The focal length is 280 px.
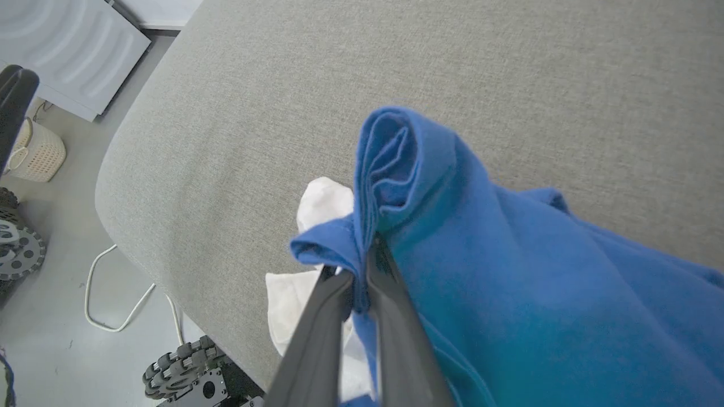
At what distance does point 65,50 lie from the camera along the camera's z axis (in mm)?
1001

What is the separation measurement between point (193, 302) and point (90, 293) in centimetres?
95.2

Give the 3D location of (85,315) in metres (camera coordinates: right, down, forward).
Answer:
(-0.840, 0.349, 0.817)

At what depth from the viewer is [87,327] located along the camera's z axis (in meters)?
0.799

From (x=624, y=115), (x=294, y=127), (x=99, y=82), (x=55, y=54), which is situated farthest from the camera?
(x=99, y=82)

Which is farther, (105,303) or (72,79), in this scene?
(72,79)

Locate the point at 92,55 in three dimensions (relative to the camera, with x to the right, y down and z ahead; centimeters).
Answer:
(-107.8, -59.0, 107.1)

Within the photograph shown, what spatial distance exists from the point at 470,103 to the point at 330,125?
0.101 m

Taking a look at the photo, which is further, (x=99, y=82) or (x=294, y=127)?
(x=99, y=82)

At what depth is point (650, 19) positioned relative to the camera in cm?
16.5

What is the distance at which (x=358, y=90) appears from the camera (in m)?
0.219

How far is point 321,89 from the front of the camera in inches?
9.20

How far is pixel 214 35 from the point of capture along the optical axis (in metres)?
0.351

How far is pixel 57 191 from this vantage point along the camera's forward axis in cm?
111.8

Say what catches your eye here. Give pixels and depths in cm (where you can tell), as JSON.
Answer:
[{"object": "floor", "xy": [50, 316], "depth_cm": 87.7}, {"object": "pale woven basket", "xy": [37, 155]}, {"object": "looping white cord", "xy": [87, 295]}]

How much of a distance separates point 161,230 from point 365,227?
277 mm

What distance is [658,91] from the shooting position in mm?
148

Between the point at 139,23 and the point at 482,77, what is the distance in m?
1.606
